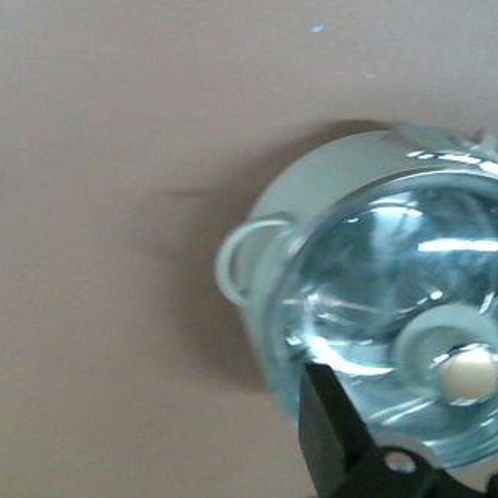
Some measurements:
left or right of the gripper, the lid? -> right
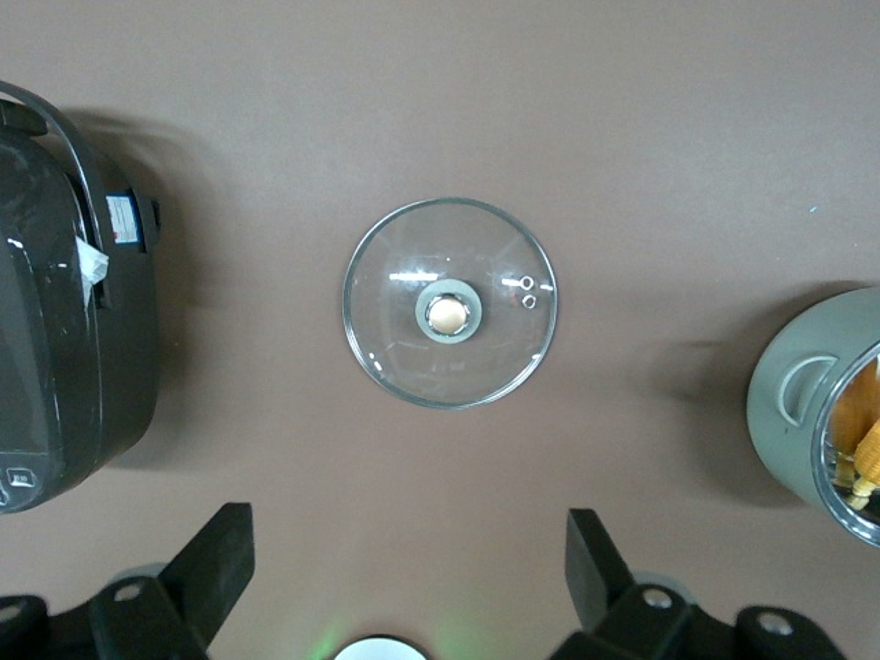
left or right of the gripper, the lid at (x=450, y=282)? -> right
